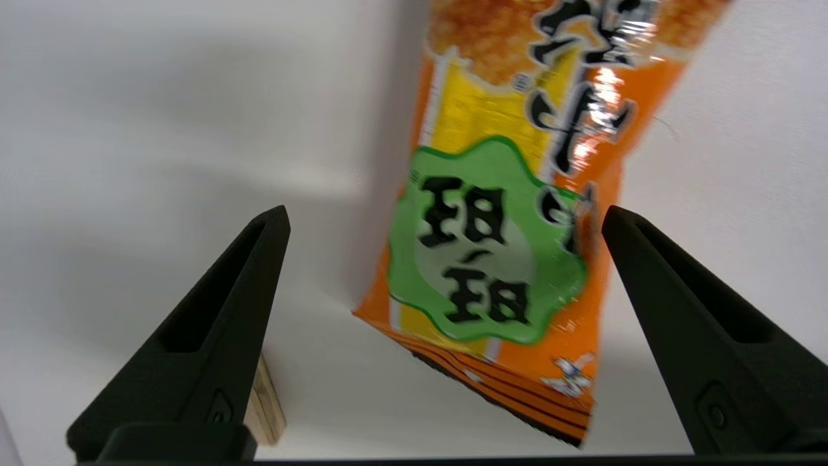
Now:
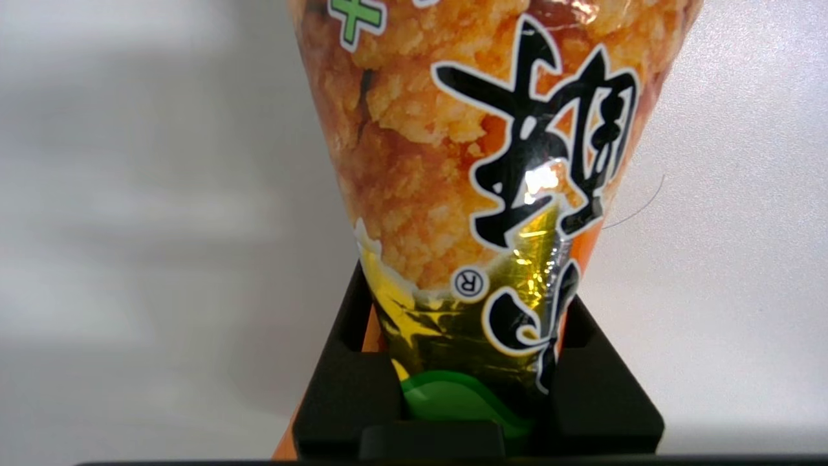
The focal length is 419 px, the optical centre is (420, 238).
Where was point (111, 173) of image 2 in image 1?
[216, 48]
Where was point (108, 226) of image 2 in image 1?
[209, 95]
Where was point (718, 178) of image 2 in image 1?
[743, 77]
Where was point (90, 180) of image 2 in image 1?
[199, 54]
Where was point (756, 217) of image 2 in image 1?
[778, 119]
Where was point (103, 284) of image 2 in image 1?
[199, 147]
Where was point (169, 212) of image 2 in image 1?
[257, 85]
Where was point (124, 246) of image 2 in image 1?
[219, 114]
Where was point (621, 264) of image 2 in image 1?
[642, 158]
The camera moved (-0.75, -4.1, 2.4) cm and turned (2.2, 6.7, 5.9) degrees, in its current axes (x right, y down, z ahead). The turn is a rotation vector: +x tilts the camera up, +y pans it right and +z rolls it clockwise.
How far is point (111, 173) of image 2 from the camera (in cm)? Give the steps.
In image 1: (216, 48)
Lens distortion: small
Corrected for the turn = (216, 48) rotated by (-2.2, -6.7, -5.9) degrees = (136, 80)
Disparity in y = 80 - 173 = -93 px
Pixels from centre = 80 - 238 = -158 px
Depth = (focal length × move down - pixels from centre × move ahead) / disparity = (419 × (-4.1) - (-158) × 2.4) / (-93) = (-1717.9 - (-379.2)) / (-93) = -1338.7 / (-93) = 14.4 cm
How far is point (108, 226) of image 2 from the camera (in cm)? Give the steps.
In image 1: (209, 95)
Lens distortion: small
Corrected for the turn = (209, 95) rotated by (-2.2, -6.7, -5.9) degrees = (132, 129)
Disparity in y = 129 - 226 = -97 px
Pixels from centre = 129 - 238 = -109 px
Depth = (focal length × move down - pixels from centre × move ahead) / disparity = (419 × (-4.1) - (-109) × 2.4) / (-97) = (-1717.9 - (-261.6)) / (-97) = -1456.3 / (-97) = 15.0 cm
